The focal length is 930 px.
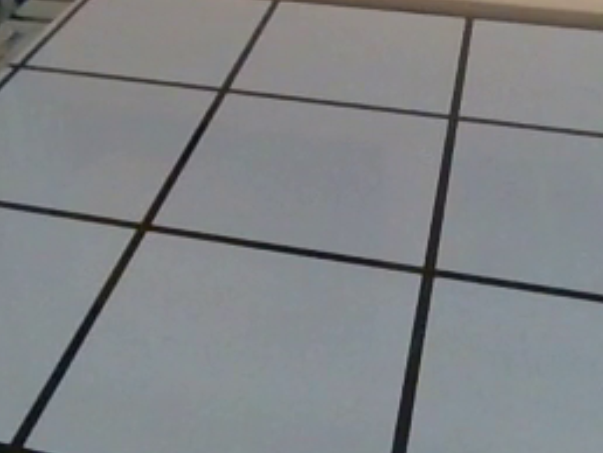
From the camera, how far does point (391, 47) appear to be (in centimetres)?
43.7

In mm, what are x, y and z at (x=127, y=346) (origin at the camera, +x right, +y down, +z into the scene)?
(-52, 36, 279)

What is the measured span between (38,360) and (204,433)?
57 mm

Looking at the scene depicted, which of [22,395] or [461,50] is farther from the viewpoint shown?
[461,50]

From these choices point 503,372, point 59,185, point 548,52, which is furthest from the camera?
point 548,52

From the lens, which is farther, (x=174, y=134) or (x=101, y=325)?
(x=174, y=134)

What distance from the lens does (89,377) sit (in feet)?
0.884

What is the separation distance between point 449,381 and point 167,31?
0.251 metres

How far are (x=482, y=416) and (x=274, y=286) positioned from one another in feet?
0.257

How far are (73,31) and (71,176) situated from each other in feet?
0.423

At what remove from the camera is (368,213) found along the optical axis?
13.11 inches

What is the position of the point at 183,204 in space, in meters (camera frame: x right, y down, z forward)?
(-0.043, -0.008, 0.337)

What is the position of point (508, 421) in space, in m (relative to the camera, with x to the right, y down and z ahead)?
(0.056, 0.052, 0.260)

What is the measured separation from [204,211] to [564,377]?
0.440 feet

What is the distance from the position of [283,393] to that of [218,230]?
78 millimetres

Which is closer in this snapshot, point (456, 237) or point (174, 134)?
point (456, 237)

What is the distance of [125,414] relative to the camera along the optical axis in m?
0.259

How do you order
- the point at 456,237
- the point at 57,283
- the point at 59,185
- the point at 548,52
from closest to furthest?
1. the point at 57,283
2. the point at 456,237
3. the point at 59,185
4. the point at 548,52

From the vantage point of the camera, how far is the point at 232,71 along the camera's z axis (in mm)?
418

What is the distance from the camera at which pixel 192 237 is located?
0.322m

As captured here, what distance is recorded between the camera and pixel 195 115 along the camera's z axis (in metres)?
0.387

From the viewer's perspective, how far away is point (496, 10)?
1.580 ft

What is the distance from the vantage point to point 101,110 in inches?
15.27
